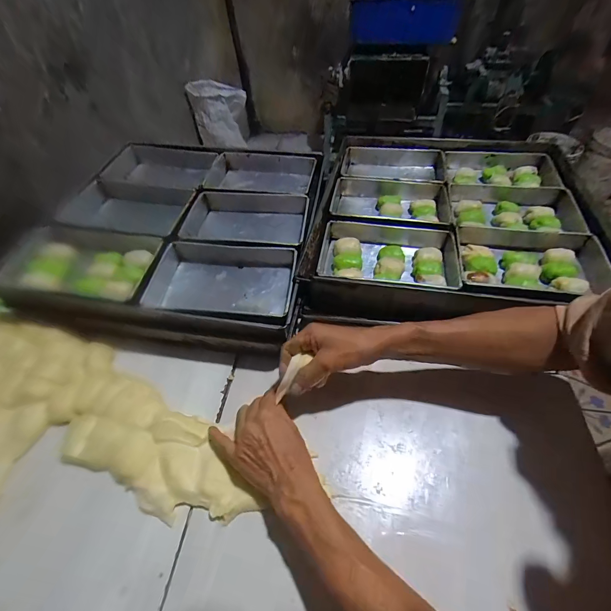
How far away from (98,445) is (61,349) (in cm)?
17.9

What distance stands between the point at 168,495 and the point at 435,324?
0.379m

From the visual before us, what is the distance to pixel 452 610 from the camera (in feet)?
1.031

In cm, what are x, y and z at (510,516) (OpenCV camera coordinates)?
(24.1, 24.7, 35.4)

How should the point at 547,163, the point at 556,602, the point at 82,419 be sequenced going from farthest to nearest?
the point at 547,163
the point at 82,419
the point at 556,602

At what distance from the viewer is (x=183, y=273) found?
1.753 ft

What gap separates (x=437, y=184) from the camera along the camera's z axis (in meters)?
0.633

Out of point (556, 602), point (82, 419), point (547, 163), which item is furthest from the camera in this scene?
point (547, 163)

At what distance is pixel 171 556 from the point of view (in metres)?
0.345

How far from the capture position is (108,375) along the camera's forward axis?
46.5 centimetres

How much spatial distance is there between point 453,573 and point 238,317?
0.396m

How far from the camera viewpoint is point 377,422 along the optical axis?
1.392ft

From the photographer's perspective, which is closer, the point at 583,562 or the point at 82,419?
the point at 583,562

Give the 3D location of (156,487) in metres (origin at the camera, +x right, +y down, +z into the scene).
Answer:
(-0.175, 0.217, 0.372)

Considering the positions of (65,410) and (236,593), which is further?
(65,410)

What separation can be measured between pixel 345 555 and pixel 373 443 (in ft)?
0.521

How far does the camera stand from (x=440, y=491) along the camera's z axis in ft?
1.236

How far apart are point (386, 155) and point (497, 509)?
28.48 inches

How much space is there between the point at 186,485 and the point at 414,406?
310mm

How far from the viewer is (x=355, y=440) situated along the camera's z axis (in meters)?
0.412

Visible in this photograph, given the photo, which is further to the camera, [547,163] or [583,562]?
[547,163]

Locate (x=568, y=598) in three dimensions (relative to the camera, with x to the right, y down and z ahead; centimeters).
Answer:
(26.8, 29.9, 30.4)

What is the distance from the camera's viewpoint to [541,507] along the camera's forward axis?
13.83 inches
